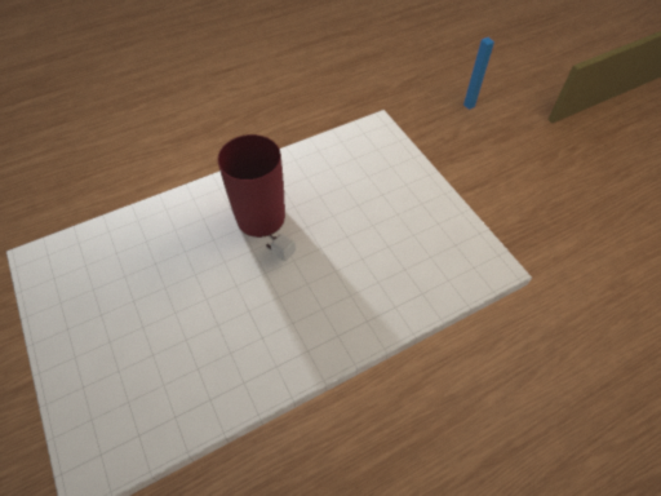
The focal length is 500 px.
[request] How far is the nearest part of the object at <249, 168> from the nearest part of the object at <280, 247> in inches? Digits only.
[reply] 0.5
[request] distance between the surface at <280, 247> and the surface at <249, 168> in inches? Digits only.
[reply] 6.7
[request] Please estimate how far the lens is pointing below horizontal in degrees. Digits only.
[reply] 56
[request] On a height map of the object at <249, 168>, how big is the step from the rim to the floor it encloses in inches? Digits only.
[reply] 6.8
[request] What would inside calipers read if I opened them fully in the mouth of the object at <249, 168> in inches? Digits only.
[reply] 4.2
